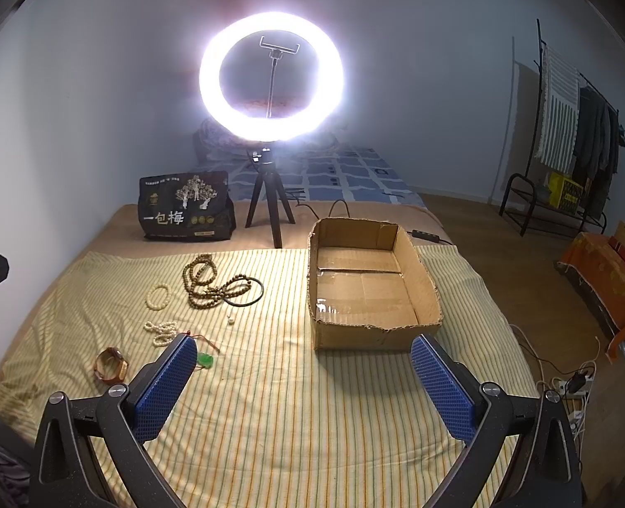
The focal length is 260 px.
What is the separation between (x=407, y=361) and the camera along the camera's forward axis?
0.975 ft

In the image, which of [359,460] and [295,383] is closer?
[359,460]

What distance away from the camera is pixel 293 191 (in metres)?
0.82

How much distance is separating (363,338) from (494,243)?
4.639 ft

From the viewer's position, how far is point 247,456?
19.2 cm

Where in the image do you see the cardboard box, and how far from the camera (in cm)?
[425,284], 35.1 cm

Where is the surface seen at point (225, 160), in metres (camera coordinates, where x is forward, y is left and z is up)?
(1.184, 0.437, 0.481)

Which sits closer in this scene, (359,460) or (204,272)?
(359,460)

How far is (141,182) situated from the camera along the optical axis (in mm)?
484

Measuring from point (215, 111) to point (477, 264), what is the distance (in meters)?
1.23

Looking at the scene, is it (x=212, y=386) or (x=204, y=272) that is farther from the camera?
(x=204, y=272)

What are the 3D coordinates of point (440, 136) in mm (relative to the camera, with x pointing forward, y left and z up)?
(1537, -928, 856)

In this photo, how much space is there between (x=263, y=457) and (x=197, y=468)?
0.07 m

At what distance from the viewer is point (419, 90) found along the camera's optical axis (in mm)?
1363

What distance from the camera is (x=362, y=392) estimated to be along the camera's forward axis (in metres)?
0.26

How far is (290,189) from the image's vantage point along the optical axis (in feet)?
2.76

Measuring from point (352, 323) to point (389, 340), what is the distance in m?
0.07

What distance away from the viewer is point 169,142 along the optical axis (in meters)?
0.91
